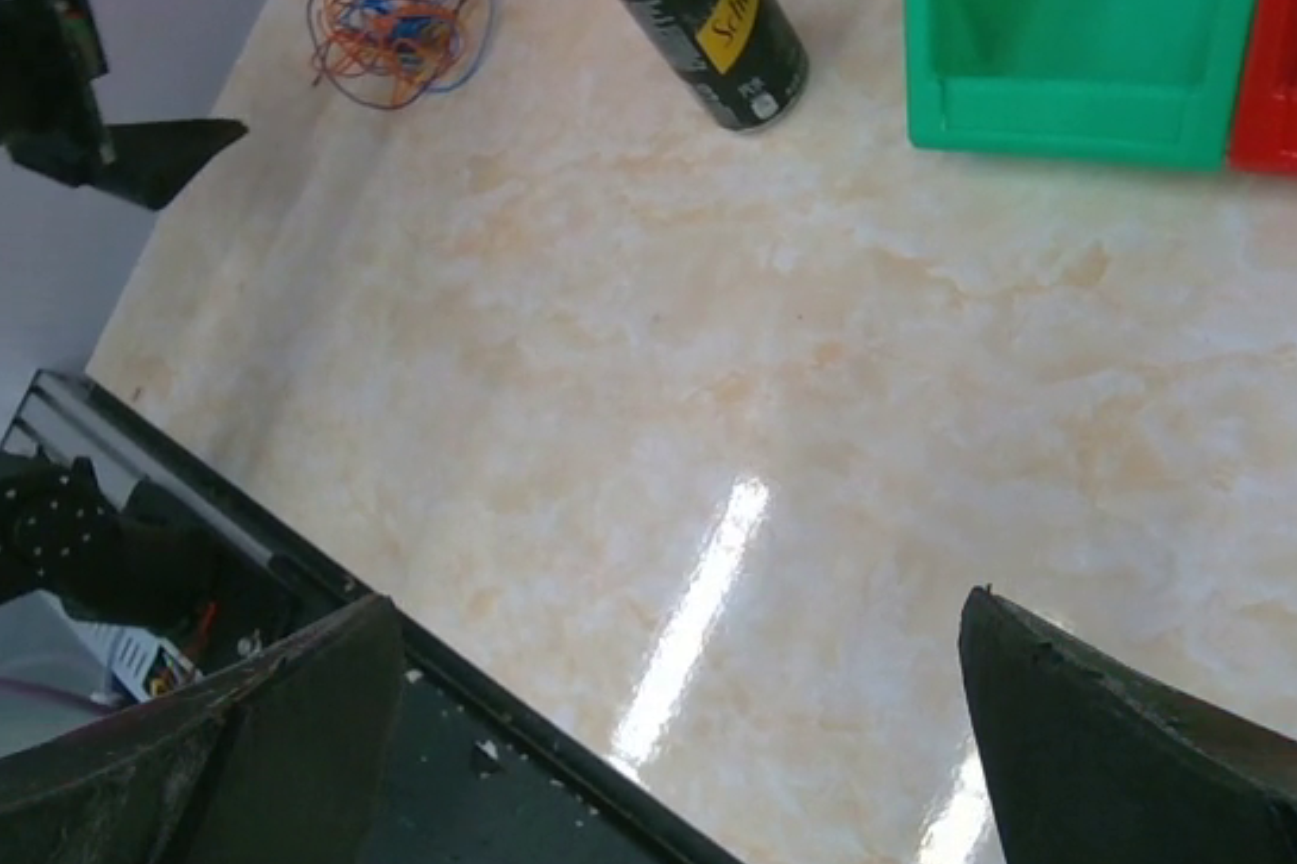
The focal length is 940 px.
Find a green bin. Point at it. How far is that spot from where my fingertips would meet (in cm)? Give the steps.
Where the fingertips would meet: at (683, 610), depth ≈ 14.9 cm
Green bin: at (1074, 29), depth ≈ 39.4 cm
Forward = object depth - fingertip depth = 39.4 - 14.9 = 24.5 cm
Right of the fingertips ≈ 16.0 cm
Down from the fingertips ≈ -21.4 cm
Distance = √(forward² + right² + down²) = √(24.5² + 16.0² + (-21.4)²) = 36.3 cm
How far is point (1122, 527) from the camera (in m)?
0.342
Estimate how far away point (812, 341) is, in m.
0.422
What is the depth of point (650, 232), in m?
0.482
